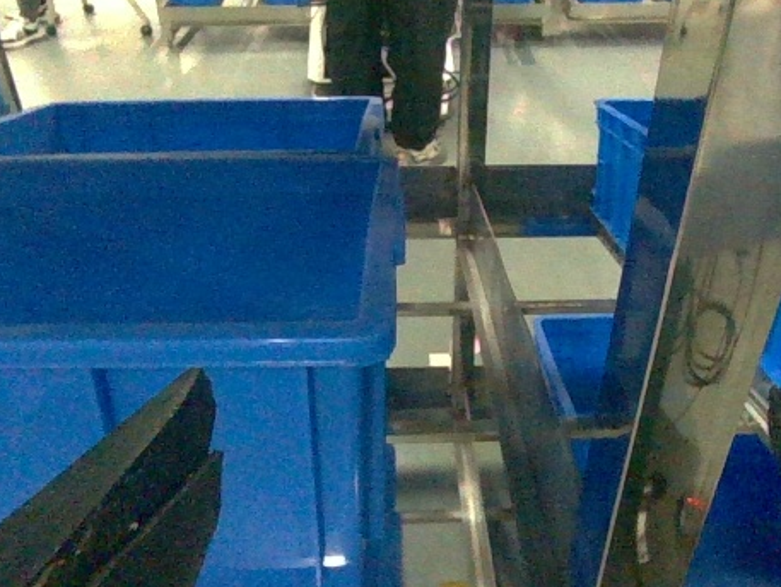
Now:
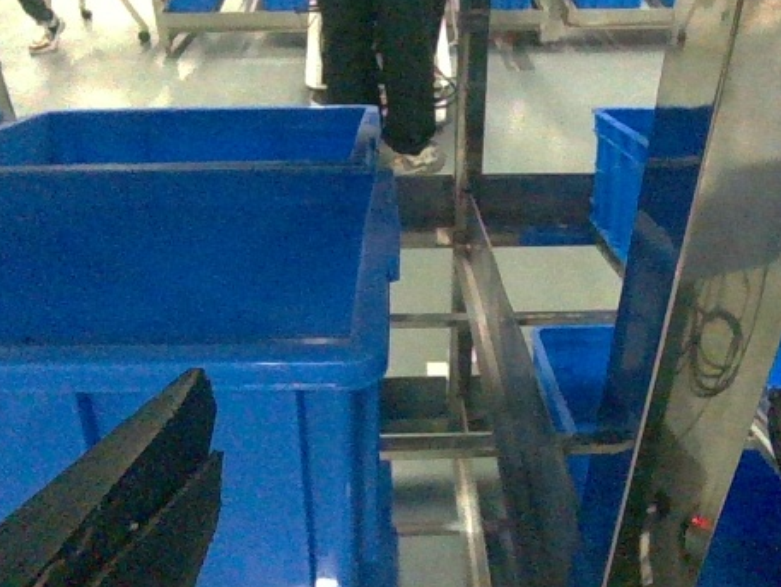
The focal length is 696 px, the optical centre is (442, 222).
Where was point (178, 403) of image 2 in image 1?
on the gripper
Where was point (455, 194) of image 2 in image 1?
[458, 185]
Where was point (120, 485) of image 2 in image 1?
on the gripper
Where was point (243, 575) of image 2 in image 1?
[251, 551]
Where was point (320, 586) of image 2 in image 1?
[328, 561]
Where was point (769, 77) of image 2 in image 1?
[762, 62]
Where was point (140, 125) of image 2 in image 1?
[146, 115]
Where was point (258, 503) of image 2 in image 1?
[266, 481]
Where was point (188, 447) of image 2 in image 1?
on the gripper
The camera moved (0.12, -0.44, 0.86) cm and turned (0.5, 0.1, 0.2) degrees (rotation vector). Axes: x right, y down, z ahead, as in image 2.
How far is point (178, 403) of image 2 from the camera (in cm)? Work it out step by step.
Match in image 1: it moves with the camera, so can't triangulate
Depth ≈ 9.0 cm
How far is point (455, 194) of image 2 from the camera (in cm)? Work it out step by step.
Match in image 1: (458, 185)
Lens distortion: small
Corrected for the turn = (458, 185) rotated by (-0.5, -0.1, -0.2) degrees = (457, 191)
Disparity in y = 191 − 194 = -3 px, too small to triangulate
Depth ≈ 102.0 cm
